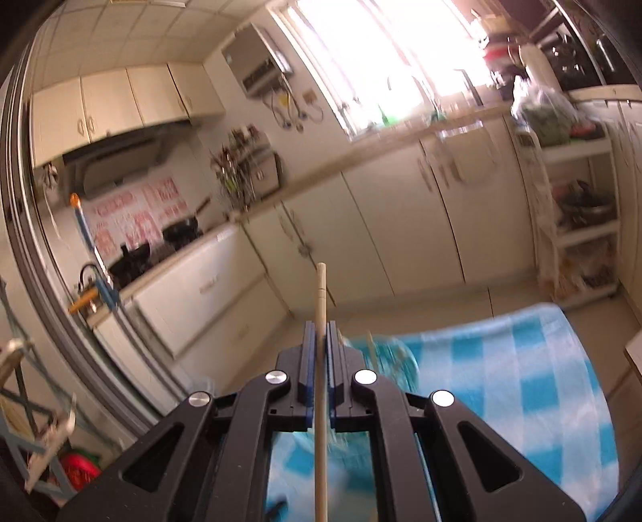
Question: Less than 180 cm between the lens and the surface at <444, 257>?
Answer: Yes

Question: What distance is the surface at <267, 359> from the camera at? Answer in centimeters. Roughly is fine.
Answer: Close to 137 cm.

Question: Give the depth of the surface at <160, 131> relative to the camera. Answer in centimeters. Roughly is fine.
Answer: The surface at <160, 131> sits about 110 cm away.

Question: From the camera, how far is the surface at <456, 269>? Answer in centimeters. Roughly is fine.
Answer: Roughly 100 cm from the viewpoint.

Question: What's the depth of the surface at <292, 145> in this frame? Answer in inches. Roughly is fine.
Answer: Estimated at 62 in.

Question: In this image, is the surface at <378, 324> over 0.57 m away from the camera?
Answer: Yes

